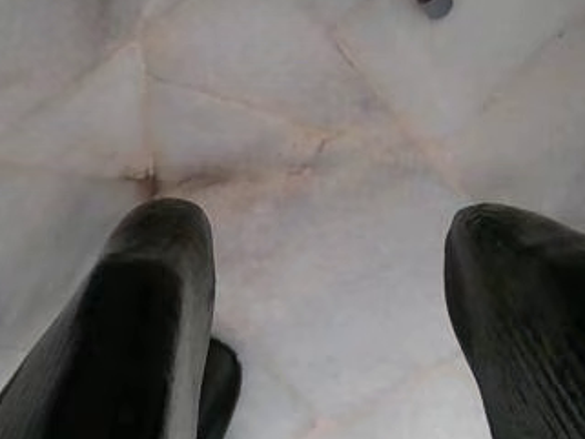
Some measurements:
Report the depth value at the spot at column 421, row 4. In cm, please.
The camera is 66.6 cm from the spot at column 421, row 4.

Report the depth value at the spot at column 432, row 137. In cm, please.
The camera is 68.1 cm from the spot at column 432, row 137.

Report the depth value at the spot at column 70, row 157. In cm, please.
The camera is 66.3 cm from the spot at column 70, row 157.

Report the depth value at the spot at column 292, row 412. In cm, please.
The camera is 65.9 cm from the spot at column 292, row 412.

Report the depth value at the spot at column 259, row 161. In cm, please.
The camera is 67.1 cm from the spot at column 259, row 161.

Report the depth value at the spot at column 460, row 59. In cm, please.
The camera is 68.8 cm from the spot at column 460, row 59.

